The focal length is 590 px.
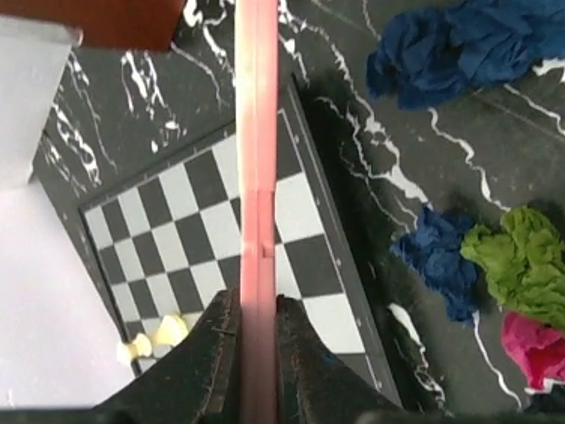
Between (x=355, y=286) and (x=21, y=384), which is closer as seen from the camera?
(x=355, y=286)

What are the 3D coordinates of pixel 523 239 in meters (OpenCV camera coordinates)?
(0.101, 0.012, 0.247)

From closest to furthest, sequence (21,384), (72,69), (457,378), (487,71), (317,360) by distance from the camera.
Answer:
(317,360) < (487,71) < (457,378) < (72,69) < (21,384)

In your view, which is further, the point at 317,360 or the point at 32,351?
the point at 32,351

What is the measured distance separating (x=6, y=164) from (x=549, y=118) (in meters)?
0.546

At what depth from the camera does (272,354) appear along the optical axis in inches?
4.71

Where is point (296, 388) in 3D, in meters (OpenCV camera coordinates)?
(0.002, 0.026, 0.086)

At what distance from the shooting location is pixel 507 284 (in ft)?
0.860

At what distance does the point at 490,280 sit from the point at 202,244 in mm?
209

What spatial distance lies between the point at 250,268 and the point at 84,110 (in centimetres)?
44.5

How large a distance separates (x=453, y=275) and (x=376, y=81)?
3.95 inches

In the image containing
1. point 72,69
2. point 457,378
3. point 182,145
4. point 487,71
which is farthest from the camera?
point 72,69

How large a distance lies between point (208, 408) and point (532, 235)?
0.648ft

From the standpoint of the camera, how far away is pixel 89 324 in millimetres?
630

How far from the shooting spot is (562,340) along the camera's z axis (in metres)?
0.244

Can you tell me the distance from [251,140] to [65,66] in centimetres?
45.3

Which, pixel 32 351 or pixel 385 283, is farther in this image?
pixel 32 351

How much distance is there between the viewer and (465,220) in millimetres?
282

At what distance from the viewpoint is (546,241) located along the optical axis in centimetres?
23.8

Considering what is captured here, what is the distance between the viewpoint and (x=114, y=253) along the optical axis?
1.685 feet

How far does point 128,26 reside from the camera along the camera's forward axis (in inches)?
14.89

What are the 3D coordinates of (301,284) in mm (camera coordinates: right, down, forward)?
(11, 43, 350)

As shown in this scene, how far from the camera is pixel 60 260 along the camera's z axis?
0.650 metres
